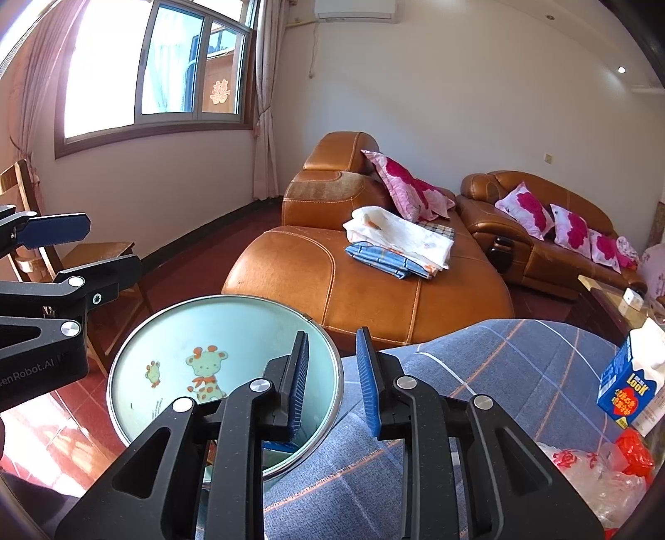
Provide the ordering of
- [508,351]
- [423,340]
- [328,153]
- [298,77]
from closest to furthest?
[508,351], [423,340], [328,153], [298,77]

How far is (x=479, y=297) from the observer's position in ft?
2.326

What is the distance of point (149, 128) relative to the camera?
105.4cm

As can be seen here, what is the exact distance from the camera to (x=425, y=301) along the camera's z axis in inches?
28.09

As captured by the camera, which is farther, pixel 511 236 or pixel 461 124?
pixel 461 124

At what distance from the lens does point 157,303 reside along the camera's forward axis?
3.856 ft

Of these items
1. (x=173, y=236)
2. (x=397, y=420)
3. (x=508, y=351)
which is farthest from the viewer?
(x=173, y=236)

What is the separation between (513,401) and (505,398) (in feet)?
0.035

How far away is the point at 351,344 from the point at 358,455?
1.896ft

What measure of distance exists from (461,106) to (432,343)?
2512 mm

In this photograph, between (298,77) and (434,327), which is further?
(298,77)

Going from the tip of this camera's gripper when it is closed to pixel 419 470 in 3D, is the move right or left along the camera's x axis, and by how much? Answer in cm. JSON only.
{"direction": "right", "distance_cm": 2.0}

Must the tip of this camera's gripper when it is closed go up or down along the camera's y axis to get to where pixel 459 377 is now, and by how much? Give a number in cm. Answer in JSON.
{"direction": "down", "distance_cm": 5.3}

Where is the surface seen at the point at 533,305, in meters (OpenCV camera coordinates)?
(1.408, 0.227, 1.345)

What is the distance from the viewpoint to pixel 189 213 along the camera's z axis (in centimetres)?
165.9

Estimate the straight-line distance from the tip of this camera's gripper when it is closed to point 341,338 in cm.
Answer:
59.1

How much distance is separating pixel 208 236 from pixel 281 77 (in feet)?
5.902

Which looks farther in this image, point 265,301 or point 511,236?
point 511,236

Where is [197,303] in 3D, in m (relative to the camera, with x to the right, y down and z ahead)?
(-0.152, 0.036, 0.268)

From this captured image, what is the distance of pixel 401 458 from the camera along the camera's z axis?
0.413 ft

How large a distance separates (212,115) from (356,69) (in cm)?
140.6

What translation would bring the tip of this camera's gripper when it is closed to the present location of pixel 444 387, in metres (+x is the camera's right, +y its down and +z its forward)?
(0.092, 0.056, 0.047)

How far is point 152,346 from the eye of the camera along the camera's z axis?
0.714 ft

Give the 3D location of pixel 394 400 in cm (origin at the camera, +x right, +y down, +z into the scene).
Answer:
(2.2, 4.3, 7.6)

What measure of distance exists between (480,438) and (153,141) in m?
1.764

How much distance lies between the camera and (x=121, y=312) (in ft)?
2.987

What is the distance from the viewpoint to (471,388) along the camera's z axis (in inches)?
6.89
